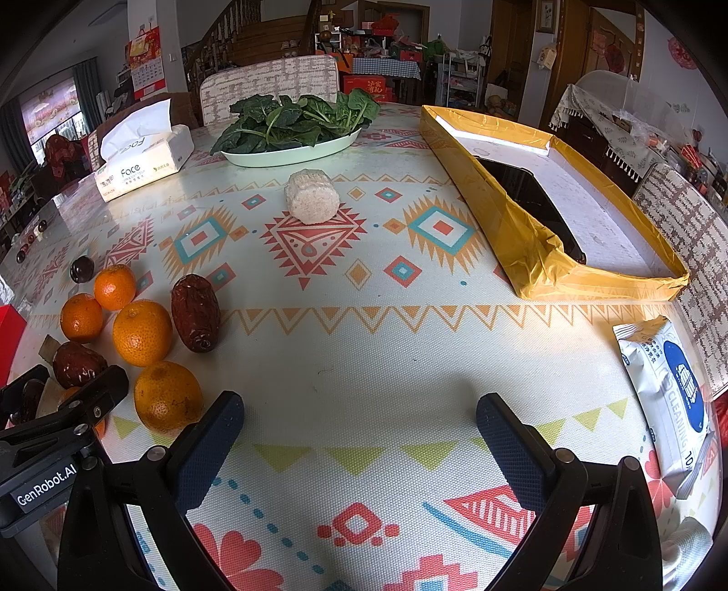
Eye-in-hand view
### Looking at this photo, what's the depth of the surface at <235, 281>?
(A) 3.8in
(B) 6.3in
(B) 6.3in

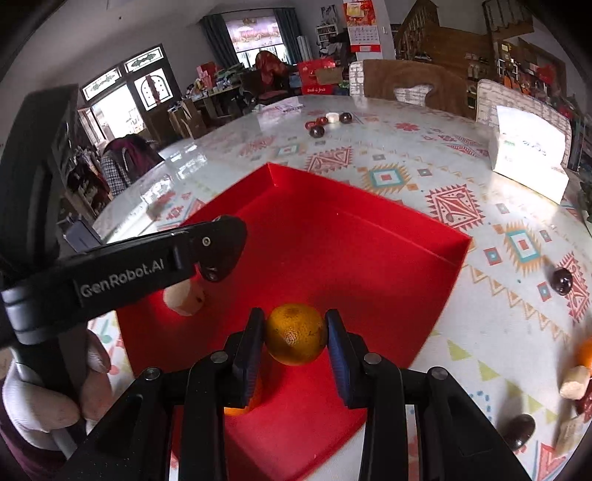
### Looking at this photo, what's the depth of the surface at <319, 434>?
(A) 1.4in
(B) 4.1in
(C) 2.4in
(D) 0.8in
(B) 4.1in

